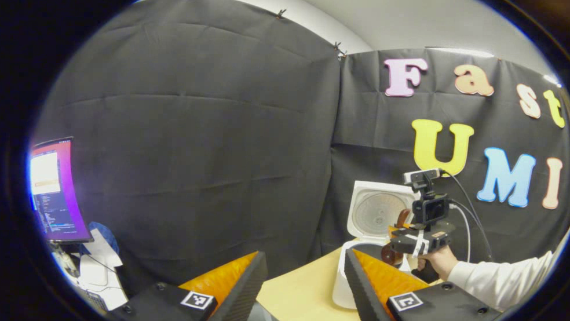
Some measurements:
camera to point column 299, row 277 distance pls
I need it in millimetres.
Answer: ~596 millimetres
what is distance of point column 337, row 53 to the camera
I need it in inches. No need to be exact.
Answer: ~52 inches
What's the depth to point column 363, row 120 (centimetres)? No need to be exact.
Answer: ~114 centimetres
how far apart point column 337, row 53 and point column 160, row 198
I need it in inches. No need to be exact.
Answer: ~67 inches
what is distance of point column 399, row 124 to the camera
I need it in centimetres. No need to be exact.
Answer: ~95 centimetres
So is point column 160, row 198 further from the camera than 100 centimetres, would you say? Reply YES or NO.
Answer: NO
